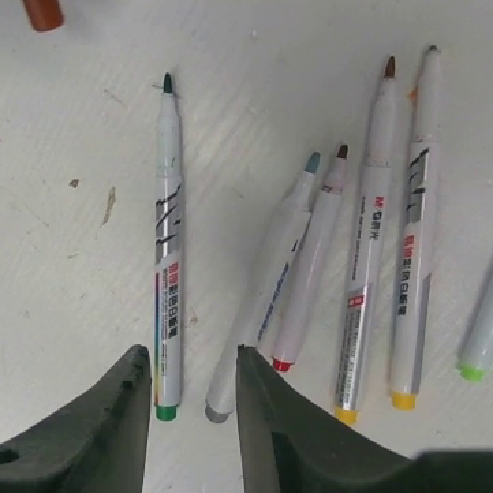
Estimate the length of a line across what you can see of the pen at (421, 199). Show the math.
Real span ~ 12.9 cm
Edge pixels: (402, 409), (435, 47)
Apparent span = sqrt((435 - 402)**2 + (409 - 47)**2) = 364 px
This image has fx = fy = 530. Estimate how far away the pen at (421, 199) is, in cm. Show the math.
Depth = focal length * real span / apparent span = 530 * 12.9 / 364 = 18.8 cm
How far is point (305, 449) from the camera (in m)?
0.08
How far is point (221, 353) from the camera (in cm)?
21.8
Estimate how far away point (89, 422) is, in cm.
9.0
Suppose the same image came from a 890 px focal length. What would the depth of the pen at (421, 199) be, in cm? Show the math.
Depth = focal length * real span / apparent span = 890 * 12.9 / 364 = 31.5 cm
